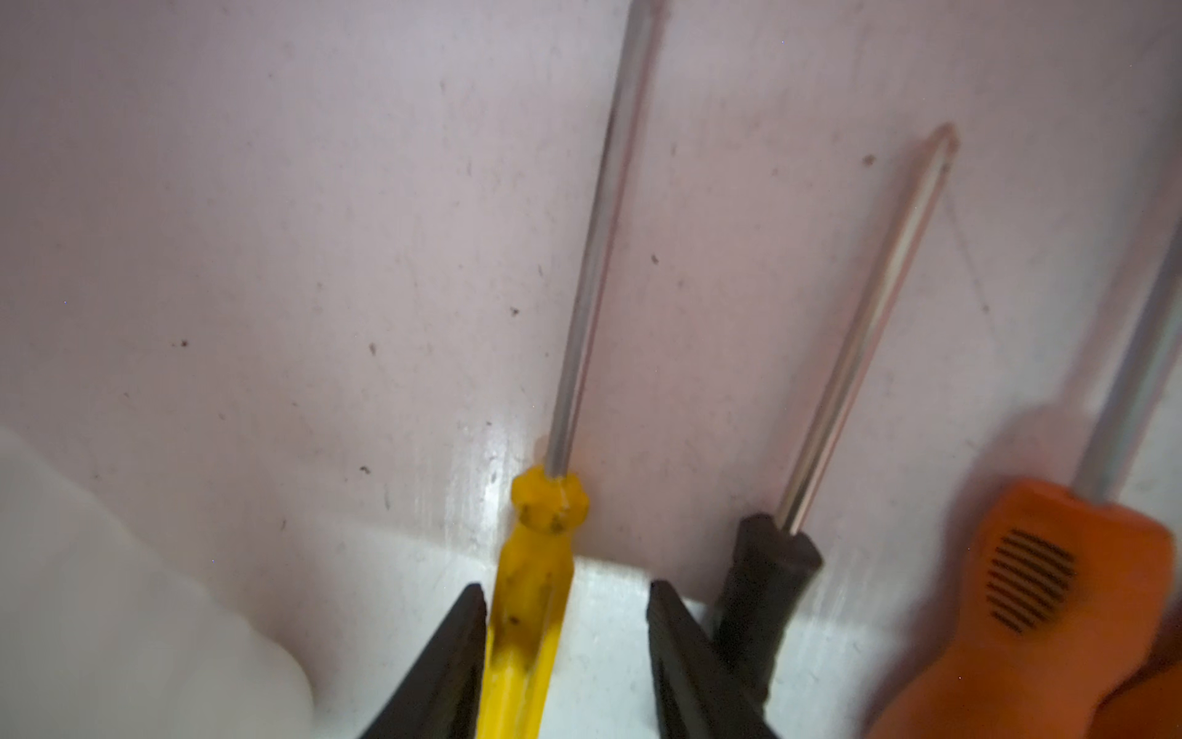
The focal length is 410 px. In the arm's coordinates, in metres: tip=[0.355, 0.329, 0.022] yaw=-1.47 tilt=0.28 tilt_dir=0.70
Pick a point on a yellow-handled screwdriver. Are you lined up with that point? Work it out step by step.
Yellow-handled screwdriver: pixel (535, 568)
Going straight down, the gripper lands at: (584, 584)
Error right in the picture ≈ -0.009 m
Error up in the picture ≈ 0.013 m
Picture right, in the arm's axes = (cos(yaw), sin(yaw)) = (cos(-1.47), sin(-1.47)) = (0.101, -0.995)
Picture up, in the arm's axes = (-sin(yaw), cos(yaw)) = (0.995, 0.101)
Move = error right · picture right + error up · picture up = -0.009 · (0.101, -0.995) + 0.013 · (0.995, 0.101) = (0.012, 0.010) m
Target = tip + move = (0.355, 0.329) + (0.012, 0.010) = (0.367, 0.339) m
Distance to move = √(0.012² + 0.010²) = 0.016 m
Lined up (within 0.02 m)? 0.016 < 0.02, so yes
